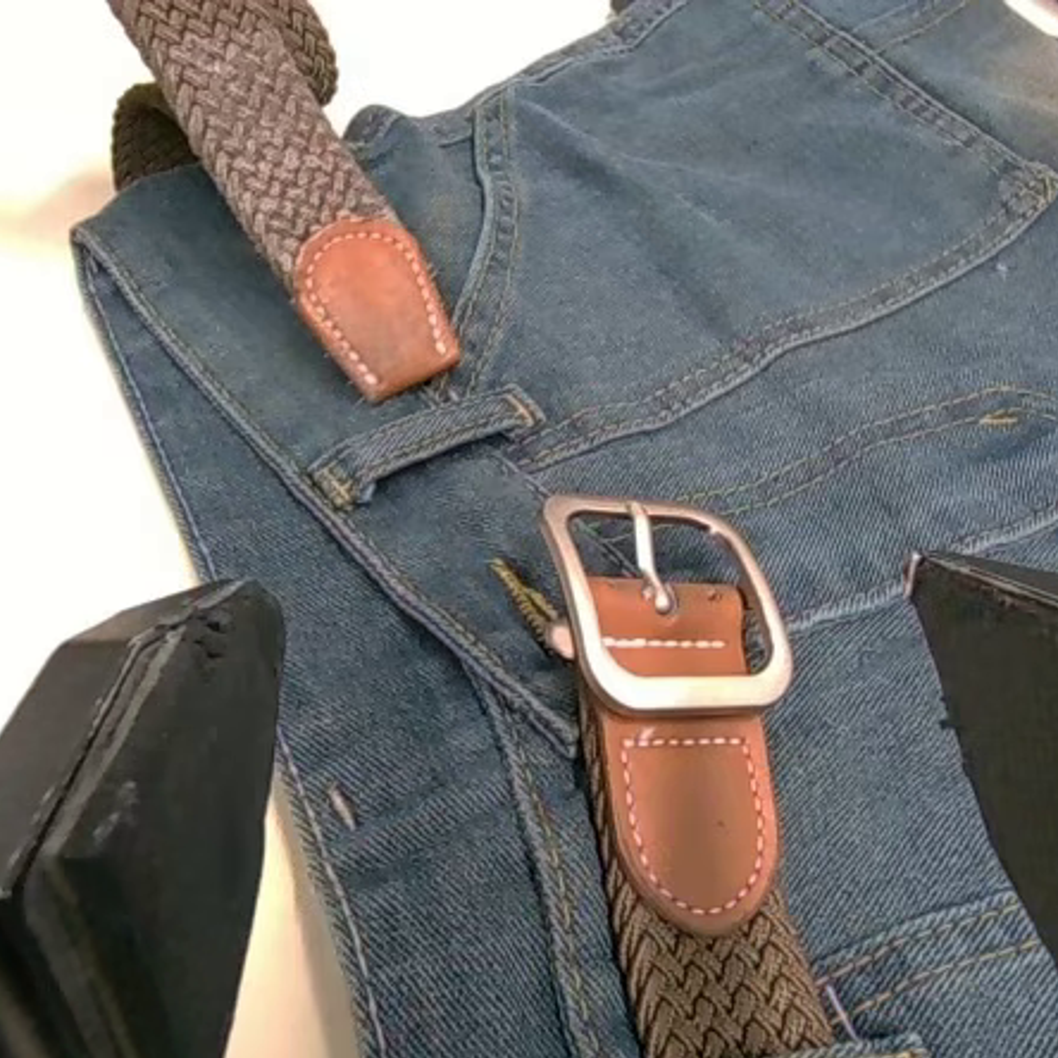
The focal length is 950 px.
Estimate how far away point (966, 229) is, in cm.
28.0
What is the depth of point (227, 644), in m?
0.09
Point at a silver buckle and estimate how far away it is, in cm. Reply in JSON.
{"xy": [625, 689], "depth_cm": 14.8}
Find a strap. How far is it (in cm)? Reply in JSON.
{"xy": [244, 94], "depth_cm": 21.4}
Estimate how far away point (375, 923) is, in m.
0.14
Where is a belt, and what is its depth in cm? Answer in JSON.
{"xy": [720, 982], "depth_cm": 13.9}
